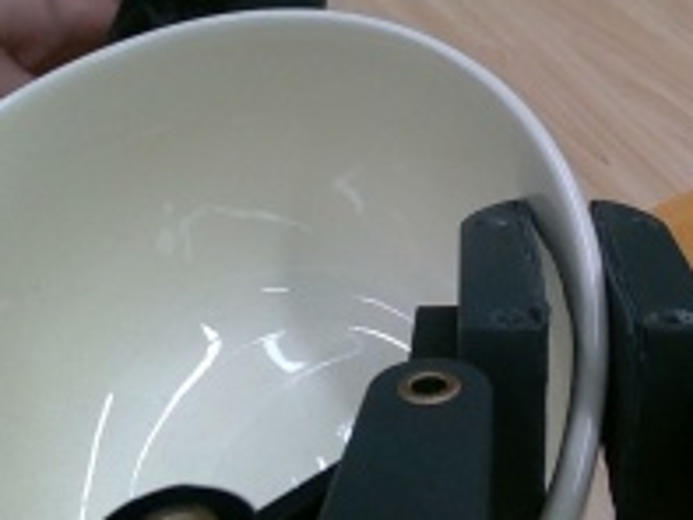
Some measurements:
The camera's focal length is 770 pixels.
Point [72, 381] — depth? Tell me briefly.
Somewhere near 177 millimetres.
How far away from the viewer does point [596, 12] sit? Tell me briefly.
Somewhere near 458 millimetres.
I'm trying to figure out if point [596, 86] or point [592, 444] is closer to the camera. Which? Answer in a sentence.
It looks like point [592, 444] is nearer.
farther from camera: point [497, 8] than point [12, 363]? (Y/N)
Y.
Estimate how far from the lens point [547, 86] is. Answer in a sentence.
The depth is 410 millimetres.
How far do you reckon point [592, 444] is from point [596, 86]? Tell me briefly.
roughly 371 millimetres
